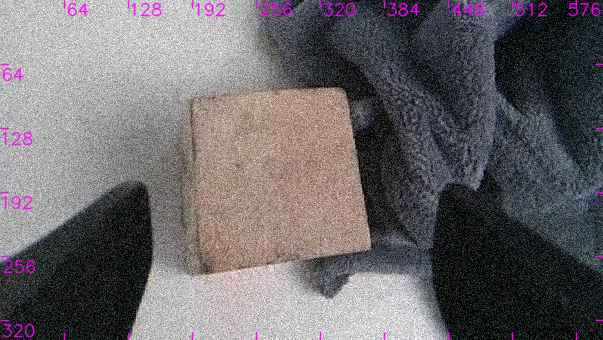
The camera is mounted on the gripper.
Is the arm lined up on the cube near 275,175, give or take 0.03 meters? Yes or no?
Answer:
No
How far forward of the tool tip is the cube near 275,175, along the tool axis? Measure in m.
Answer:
Around 0.126 meters
